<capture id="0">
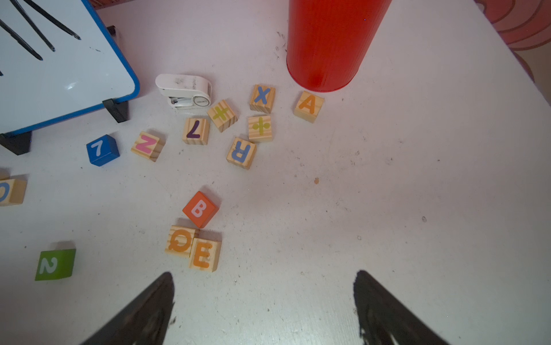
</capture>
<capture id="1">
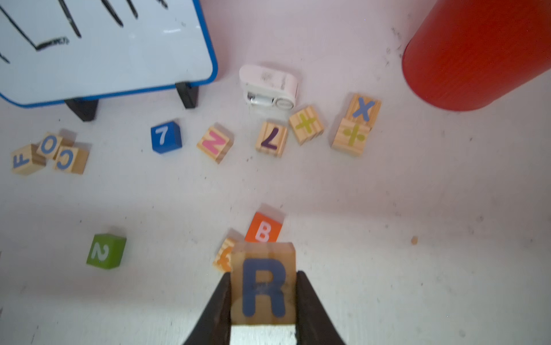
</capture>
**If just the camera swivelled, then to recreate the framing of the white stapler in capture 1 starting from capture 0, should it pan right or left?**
Left.

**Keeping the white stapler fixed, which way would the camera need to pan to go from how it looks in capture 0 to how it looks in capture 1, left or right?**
Left.

